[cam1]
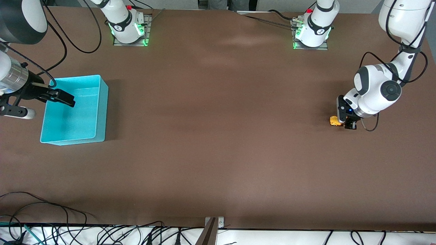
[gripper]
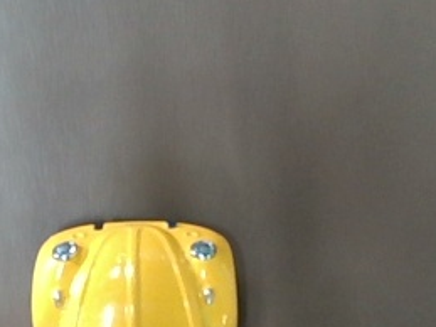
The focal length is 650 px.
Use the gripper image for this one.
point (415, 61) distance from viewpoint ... 17 cm.
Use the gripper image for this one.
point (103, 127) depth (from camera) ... 16 cm.
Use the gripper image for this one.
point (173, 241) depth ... 15 cm.
